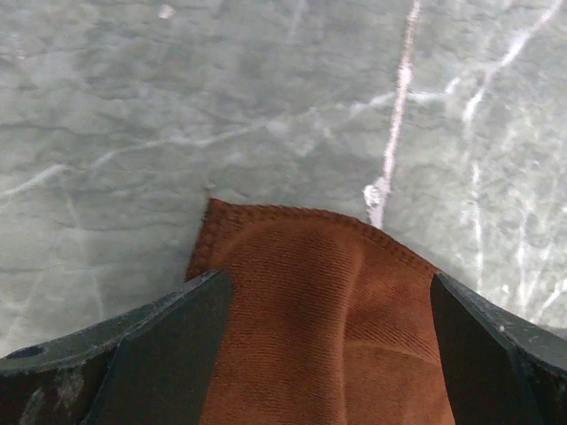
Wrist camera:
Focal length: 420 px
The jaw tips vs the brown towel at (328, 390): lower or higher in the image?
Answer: higher
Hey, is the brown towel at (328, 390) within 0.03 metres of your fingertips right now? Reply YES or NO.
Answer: NO
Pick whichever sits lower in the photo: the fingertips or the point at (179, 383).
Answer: the point at (179, 383)
